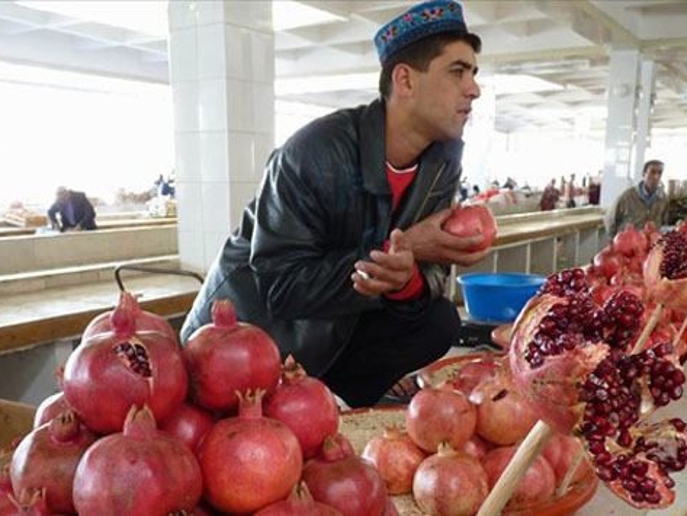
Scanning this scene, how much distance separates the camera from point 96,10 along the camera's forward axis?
905cm

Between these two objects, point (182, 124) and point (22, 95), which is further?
point (22, 95)

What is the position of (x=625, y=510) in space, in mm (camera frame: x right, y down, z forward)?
(515, 462, 1109)

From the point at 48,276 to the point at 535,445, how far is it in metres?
3.45

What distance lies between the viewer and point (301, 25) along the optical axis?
9840 mm

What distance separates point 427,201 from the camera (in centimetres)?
201

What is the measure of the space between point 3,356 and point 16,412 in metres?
0.73

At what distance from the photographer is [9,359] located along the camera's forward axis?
287 cm

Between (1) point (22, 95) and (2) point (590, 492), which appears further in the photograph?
(1) point (22, 95)

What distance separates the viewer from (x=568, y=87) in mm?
17335

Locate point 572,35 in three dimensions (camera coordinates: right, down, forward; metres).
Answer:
(3.96, -3.83, 10.47)

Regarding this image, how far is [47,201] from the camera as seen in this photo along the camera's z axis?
1595cm

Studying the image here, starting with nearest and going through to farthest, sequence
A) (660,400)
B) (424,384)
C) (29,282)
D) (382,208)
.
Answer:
1. (660,400)
2. (424,384)
3. (382,208)
4. (29,282)

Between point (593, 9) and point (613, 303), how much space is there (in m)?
9.04

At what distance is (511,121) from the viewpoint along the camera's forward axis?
29.1m

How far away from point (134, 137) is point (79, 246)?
39.2 feet

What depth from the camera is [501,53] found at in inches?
443

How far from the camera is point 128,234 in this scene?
642 centimetres

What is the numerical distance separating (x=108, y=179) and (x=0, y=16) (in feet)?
25.7

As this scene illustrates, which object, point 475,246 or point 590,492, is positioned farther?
point 475,246

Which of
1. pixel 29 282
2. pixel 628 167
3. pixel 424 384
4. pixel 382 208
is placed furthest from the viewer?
pixel 628 167

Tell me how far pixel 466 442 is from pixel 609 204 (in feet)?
34.8

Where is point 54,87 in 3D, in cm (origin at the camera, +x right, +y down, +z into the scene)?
(-689, -405, 1454)
